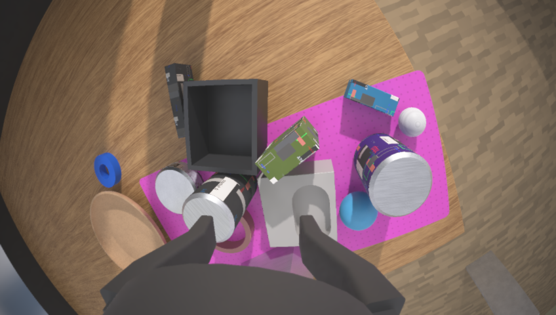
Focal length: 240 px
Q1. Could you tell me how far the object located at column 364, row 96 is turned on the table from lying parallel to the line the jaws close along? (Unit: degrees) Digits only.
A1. 18

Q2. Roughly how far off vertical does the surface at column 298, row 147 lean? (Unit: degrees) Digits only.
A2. 90

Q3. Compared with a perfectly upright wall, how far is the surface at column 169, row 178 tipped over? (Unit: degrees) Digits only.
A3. 90

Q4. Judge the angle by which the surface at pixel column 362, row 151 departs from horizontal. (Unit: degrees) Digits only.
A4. 90

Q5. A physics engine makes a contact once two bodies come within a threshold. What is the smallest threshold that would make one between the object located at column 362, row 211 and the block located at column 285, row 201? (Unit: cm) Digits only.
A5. 0.5

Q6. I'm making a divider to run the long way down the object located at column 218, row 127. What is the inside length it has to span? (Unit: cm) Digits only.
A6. 10.2

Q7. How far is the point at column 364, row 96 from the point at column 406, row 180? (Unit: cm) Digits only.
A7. 11.7

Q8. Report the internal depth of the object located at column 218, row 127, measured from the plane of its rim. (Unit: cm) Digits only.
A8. 5.8

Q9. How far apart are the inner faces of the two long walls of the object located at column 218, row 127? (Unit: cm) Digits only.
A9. 8.3

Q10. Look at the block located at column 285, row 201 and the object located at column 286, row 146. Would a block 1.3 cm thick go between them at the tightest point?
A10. no

